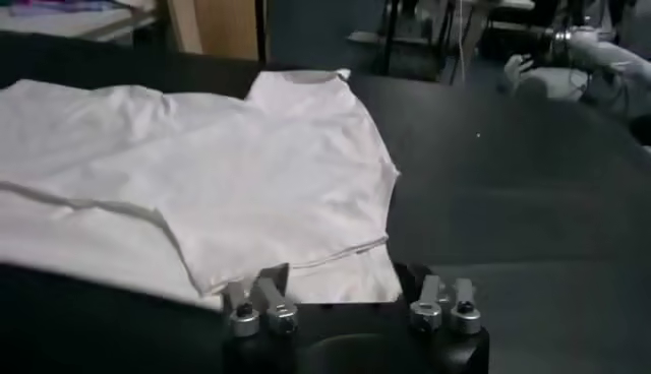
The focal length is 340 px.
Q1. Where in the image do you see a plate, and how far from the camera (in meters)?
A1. I don't see a plate.

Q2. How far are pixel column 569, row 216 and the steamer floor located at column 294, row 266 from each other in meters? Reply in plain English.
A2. No steamer floor in view, so I can't say.

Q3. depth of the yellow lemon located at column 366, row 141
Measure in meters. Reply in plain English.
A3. I can't answer that: there isn't a yellow lemon in the photo.

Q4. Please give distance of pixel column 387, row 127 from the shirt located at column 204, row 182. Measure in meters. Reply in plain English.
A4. My estimate is 0.283 m.

